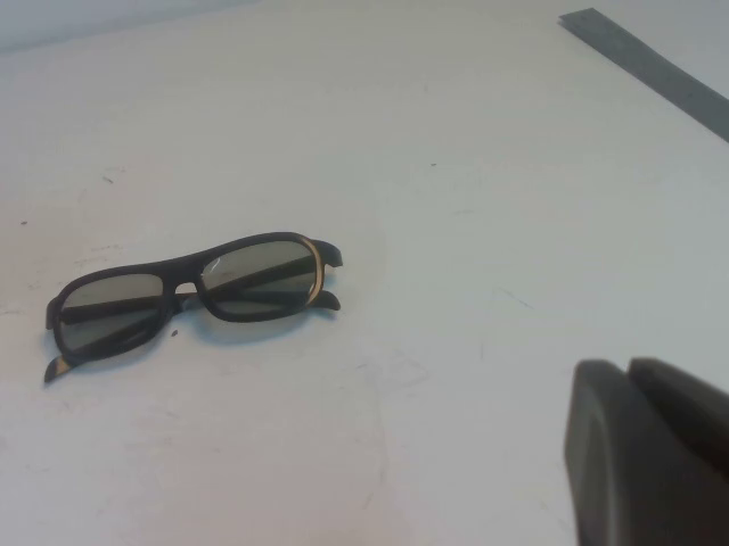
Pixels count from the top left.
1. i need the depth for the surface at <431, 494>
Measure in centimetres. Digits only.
26.5
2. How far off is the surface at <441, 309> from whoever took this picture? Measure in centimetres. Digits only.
33.9
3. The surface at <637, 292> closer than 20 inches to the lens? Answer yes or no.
yes
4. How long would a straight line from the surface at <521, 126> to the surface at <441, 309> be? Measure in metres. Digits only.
0.175
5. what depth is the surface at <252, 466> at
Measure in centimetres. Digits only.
28.8
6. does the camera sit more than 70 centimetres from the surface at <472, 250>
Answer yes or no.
no
